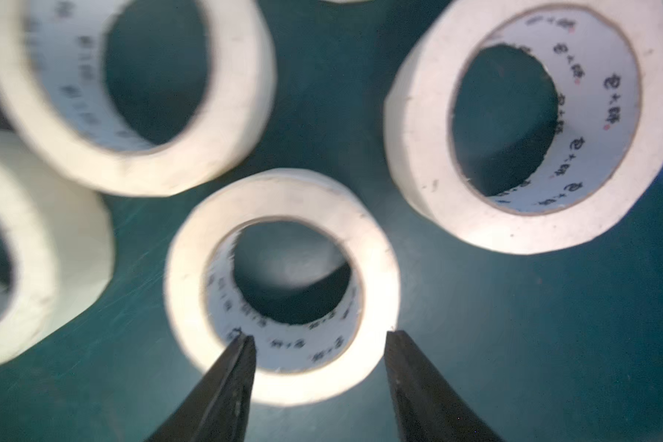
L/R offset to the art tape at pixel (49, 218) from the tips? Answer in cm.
13.0 centimetres to the left

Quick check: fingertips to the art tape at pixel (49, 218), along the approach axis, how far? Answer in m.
~0.045 metres

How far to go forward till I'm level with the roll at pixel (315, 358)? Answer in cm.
~2.5 centimetres

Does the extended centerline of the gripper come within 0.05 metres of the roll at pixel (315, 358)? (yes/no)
Yes

